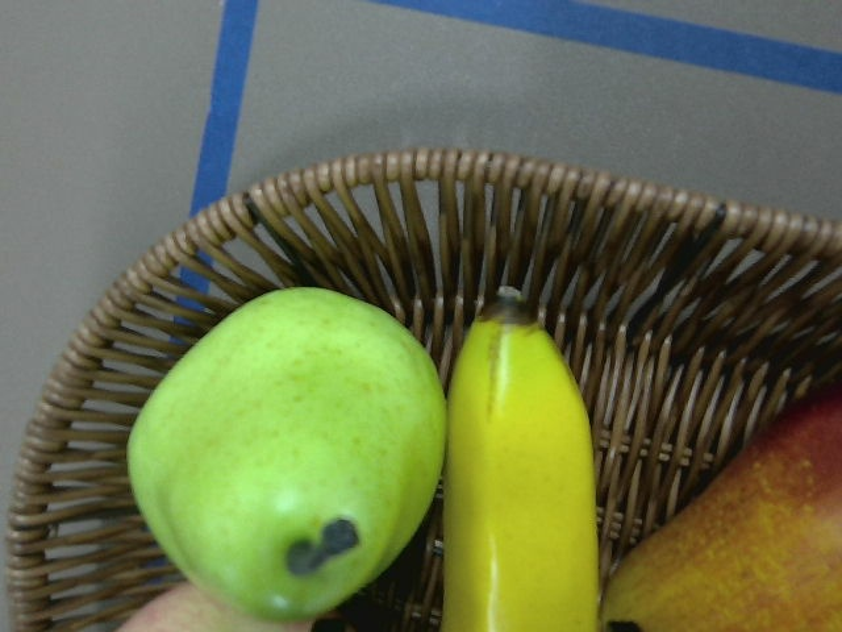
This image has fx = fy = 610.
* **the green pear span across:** 7.1 cm.
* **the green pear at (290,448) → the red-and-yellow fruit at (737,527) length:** 9.7 cm.
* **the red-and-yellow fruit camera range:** 13.1 cm.
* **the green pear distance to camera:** 11.8 cm.
